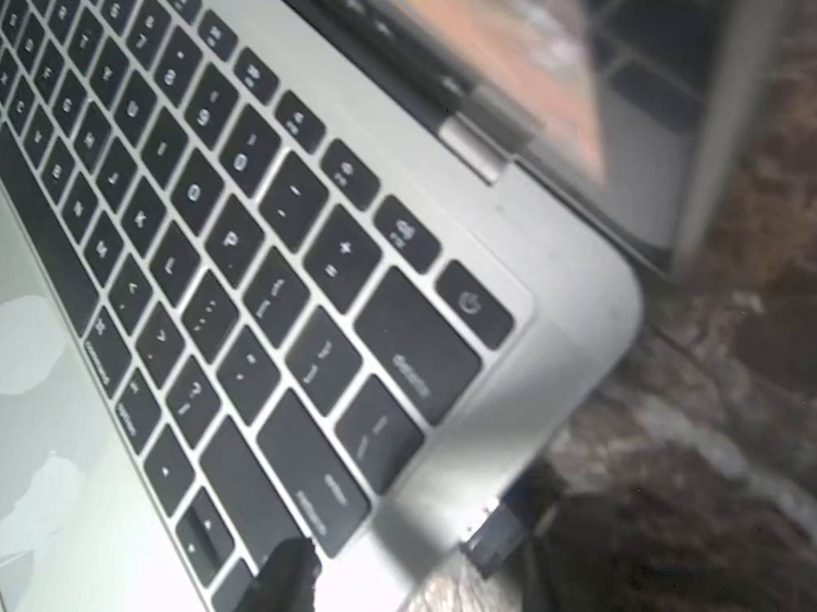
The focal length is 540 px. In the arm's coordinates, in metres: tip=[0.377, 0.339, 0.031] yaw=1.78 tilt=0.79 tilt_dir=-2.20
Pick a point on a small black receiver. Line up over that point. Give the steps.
Small black receiver: at (499, 531)
Going straight down, the gripper lands at: (440, 544)
Gap right in the image ≈ 0.010 m
Gap up in the image ≈ 0.003 m
Image right, in the arm's axes = (cos(yaw), sin(yaw)) = (cos(1.78), sin(1.78)) = (-0.208, 0.978)
Image up, in the arm's axes = (-sin(yaw), cos(yaw)) = (-0.978, -0.208)
Move = gap right × image right + gap up × image up = 0.010 × (-0.208, 0.978) + 0.003 × (-0.978, -0.208) = (-0.005, 0.009) m
Target = tip + move = (0.377, 0.339) + (-0.005, 0.009) = (0.372, 0.348) m
Distance to move = √((-0.005)² + 0.009²) = 0.010 m
Lined up before moving (within 0.02 m)? 0.010 < 0.02, so yes
